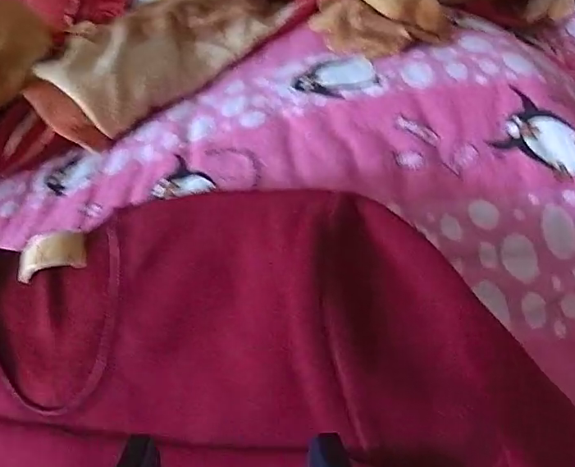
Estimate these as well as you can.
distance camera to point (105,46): 13.0 in.
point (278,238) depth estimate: 8.0 in.
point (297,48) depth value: 13.0 in.
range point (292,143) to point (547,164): 5.1 in.
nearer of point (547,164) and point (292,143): Point (547,164).
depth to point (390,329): 7.2 in.
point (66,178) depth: 13.2 in.
